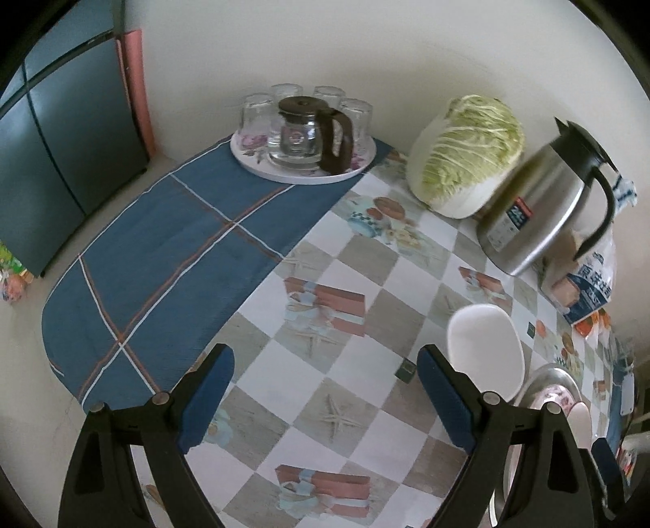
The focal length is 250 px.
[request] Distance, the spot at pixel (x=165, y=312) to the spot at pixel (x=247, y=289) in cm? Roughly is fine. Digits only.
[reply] 10
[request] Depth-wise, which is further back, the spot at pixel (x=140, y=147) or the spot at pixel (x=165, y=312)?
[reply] spot at pixel (x=140, y=147)
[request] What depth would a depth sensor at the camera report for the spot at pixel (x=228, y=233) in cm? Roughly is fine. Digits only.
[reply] 31
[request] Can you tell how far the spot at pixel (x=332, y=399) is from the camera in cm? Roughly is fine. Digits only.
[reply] 23
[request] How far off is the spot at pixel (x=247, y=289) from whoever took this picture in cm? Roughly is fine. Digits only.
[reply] 27
